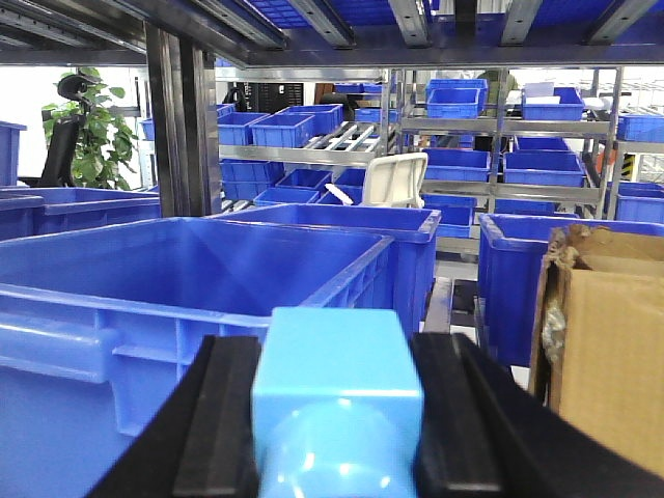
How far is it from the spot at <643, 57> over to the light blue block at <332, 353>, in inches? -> approximately 37.7 in
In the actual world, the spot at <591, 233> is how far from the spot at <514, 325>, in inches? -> approximately 6.5 in
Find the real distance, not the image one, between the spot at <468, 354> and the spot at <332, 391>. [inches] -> approximately 1.2 in
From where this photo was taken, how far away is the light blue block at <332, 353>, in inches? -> approximately 3.9 in
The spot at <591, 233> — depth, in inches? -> approximately 23.0 in
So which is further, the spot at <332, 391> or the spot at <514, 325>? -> the spot at <514, 325>
